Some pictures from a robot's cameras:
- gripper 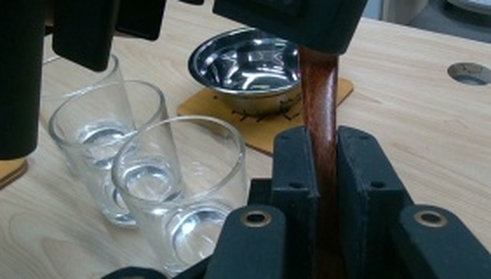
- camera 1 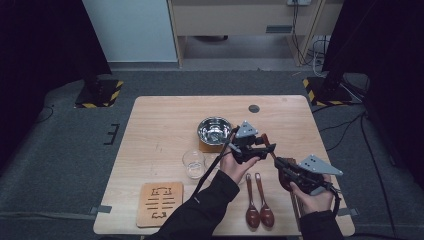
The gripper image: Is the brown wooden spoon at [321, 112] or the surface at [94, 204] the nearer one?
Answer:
brown wooden spoon at [321, 112]
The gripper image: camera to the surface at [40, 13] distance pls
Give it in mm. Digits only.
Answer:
140
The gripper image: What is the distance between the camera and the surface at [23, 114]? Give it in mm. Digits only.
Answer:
156
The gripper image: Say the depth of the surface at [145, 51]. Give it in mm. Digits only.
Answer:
518
